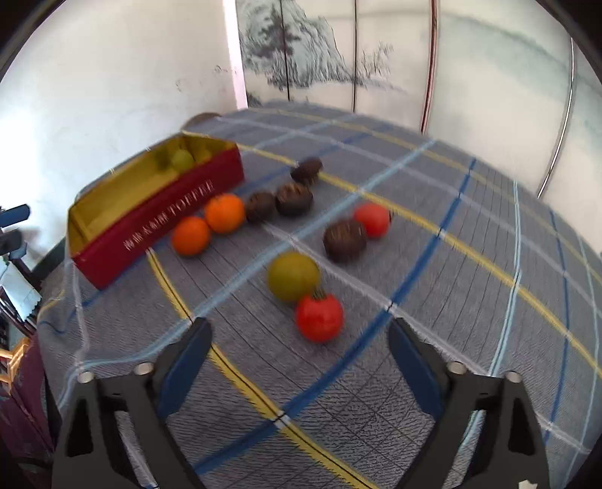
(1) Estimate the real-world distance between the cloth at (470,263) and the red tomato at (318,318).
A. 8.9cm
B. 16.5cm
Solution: B
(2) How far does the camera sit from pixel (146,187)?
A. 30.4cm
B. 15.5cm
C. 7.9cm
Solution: A
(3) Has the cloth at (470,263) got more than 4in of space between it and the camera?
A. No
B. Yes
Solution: B
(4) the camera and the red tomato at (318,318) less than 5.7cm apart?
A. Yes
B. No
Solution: B
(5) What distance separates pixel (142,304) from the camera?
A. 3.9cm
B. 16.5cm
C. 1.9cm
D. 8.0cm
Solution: B
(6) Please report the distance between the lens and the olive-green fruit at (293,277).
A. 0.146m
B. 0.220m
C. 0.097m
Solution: A
